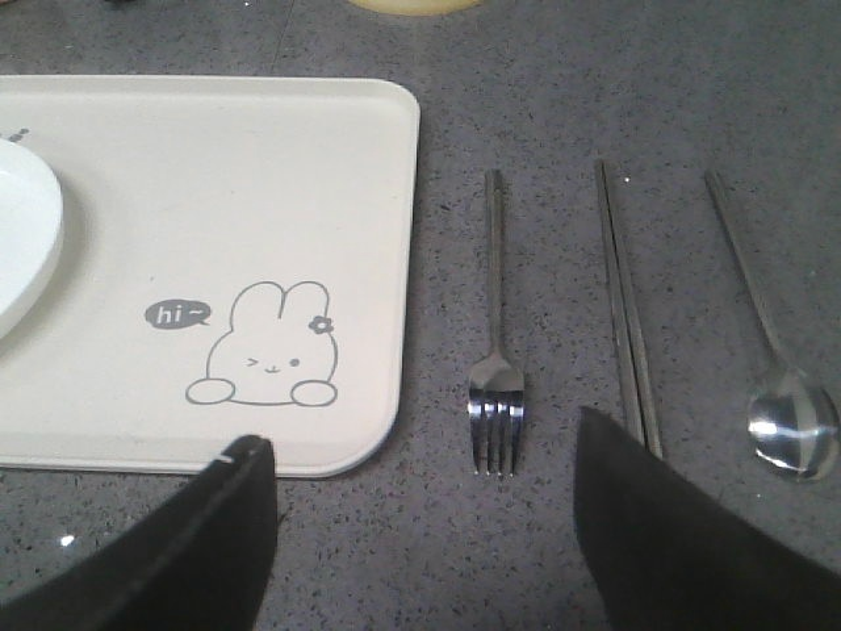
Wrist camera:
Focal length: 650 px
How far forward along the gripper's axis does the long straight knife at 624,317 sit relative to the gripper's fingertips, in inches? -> 7.4
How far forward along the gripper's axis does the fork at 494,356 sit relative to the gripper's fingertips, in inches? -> 6.8
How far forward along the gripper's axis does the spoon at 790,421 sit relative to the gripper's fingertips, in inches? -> 5.6
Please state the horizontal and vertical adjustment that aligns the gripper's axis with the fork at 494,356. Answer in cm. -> 3.2 right, then 5.8 down
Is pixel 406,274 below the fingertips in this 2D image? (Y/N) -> N
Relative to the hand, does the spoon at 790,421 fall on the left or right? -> right
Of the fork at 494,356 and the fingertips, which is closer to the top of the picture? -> the fork at 494,356
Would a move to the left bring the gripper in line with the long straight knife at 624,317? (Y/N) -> N
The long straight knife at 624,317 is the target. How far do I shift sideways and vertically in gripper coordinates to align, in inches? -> 3.7 right, then 1.8 down
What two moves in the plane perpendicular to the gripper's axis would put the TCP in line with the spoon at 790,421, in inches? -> 6.0 right, then 2.9 down
